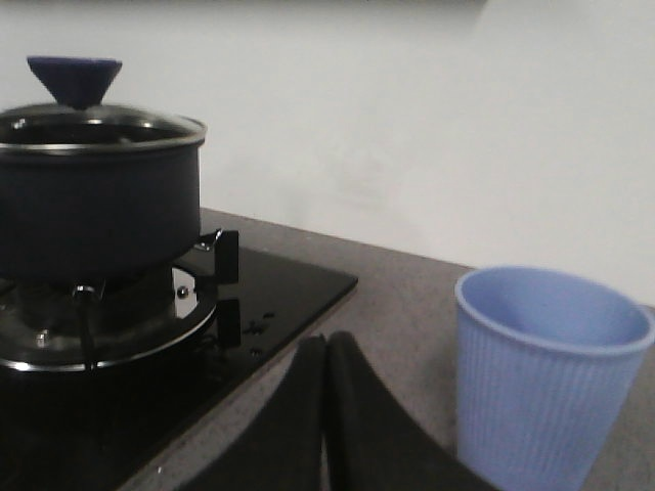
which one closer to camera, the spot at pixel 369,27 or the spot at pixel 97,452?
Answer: the spot at pixel 97,452
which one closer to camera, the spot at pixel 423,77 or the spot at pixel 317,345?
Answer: the spot at pixel 317,345
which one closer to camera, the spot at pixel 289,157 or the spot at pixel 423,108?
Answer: the spot at pixel 423,108
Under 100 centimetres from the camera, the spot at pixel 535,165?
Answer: yes
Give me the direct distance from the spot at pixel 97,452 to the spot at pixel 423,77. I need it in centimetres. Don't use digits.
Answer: forty-two centimetres
